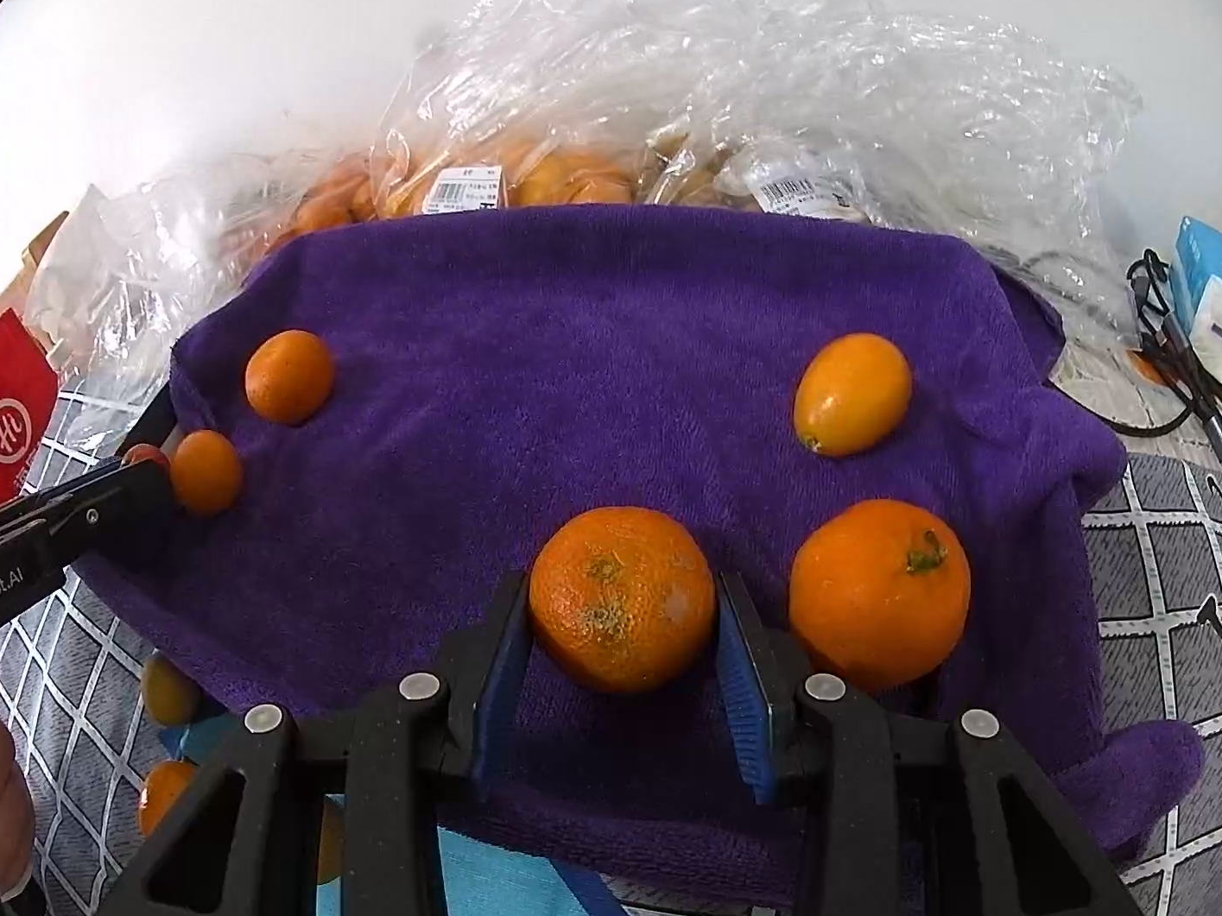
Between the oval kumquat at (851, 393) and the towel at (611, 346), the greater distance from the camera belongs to the towel.
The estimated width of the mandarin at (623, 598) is 3.8 cm.
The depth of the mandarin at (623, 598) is 9.8 cm.
